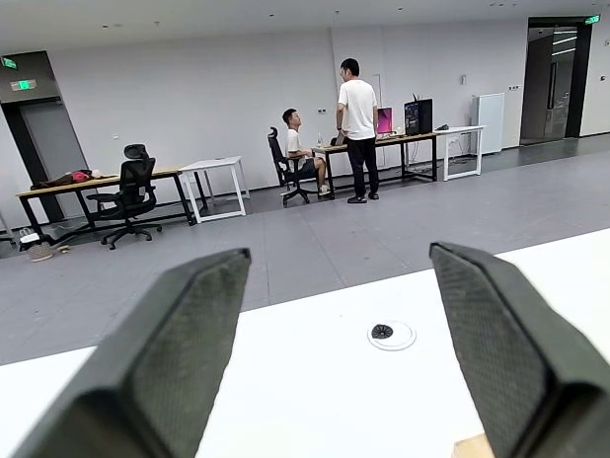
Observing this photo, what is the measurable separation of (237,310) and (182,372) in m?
0.030

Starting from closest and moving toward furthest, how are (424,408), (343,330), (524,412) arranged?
(524,412)
(424,408)
(343,330)

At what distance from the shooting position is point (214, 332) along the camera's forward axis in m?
0.077

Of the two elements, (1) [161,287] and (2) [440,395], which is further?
(2) [440,395]

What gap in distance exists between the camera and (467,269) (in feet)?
0.237

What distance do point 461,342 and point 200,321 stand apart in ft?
0.223

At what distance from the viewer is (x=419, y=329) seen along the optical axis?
1.252ft

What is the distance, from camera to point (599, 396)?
1.62 inches

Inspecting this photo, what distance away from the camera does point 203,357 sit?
71 mm

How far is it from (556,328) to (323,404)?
0.295m

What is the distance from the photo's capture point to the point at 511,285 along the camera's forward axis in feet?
0.203

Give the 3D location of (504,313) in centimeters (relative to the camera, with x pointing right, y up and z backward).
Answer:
(4.1, -1.7, -5.8)

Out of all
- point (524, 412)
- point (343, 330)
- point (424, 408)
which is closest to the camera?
point (524, 412)

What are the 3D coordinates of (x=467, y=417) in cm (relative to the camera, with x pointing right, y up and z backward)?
(15.1, -17.5, -26.2)

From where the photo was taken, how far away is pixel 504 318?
0.058 meters

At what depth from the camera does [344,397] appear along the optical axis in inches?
11.87

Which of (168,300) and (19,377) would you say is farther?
(19,377)

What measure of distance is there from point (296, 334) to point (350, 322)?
3.08 inches

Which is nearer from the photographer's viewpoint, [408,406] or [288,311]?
[408,406]

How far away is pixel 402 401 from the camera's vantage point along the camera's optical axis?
287mm

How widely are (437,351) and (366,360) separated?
0.086 meters

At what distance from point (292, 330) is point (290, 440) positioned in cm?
15.7

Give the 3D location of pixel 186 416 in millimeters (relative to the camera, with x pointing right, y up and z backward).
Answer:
(-25, -39, -62)
